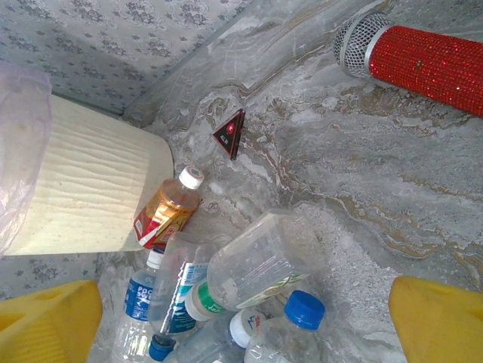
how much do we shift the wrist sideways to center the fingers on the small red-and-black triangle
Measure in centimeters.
Left: 2.0 centimetres
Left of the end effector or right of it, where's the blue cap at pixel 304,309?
Right
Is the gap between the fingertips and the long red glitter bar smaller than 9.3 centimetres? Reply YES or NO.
NO
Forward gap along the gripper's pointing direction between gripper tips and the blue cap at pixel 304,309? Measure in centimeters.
9.6 centimetres
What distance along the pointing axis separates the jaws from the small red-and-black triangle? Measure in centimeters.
31.4 centimetres
